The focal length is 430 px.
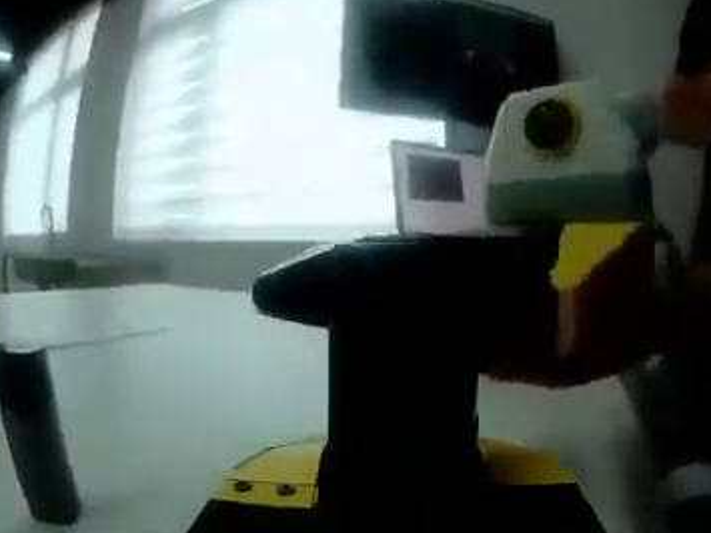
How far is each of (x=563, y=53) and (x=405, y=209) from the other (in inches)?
28.11

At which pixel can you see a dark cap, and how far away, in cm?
(387,275), 8.7 cm

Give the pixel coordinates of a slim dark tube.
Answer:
(37, 435)

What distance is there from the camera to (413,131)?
1.293 meters

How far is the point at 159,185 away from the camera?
182.0cm

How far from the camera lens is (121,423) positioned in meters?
0.261

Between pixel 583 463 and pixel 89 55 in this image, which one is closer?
pixel 583 463

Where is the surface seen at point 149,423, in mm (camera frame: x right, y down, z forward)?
(-151, 113, 268)

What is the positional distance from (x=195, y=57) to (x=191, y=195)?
671 mm

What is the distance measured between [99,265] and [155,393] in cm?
212.3

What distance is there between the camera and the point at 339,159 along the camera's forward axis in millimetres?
1415

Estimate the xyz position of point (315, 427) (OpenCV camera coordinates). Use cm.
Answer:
(-2.9, 11.3, 28.4)

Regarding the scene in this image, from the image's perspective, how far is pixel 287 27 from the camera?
1.501 m

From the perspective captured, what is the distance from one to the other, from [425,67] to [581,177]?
0.920 metres

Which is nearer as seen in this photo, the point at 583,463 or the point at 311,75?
the point at 583,463

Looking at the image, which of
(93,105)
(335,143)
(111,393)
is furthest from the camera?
(93,105)

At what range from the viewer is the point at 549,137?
173 mm

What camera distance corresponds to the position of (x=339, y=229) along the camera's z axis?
1.422 m

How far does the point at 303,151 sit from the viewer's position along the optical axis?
1.476 m
